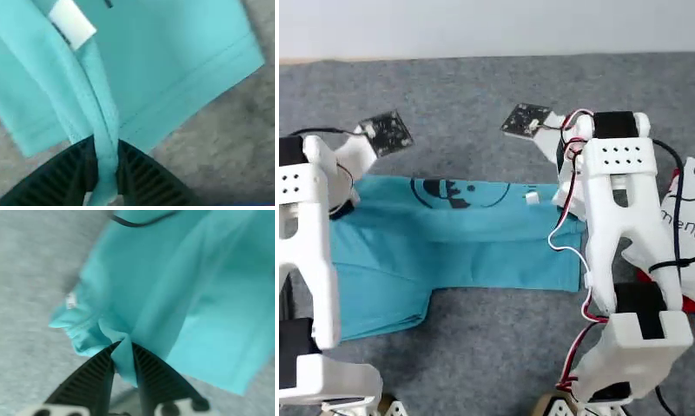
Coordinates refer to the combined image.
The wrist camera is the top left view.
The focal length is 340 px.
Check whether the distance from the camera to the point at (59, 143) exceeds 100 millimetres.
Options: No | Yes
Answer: Yes
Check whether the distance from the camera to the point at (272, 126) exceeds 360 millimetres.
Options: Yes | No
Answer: No
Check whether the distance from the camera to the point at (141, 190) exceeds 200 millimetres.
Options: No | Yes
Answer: No
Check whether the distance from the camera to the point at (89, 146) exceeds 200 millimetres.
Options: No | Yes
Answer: No
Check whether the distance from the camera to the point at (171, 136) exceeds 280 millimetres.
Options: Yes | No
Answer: No
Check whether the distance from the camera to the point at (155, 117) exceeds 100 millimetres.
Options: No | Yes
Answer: Yes
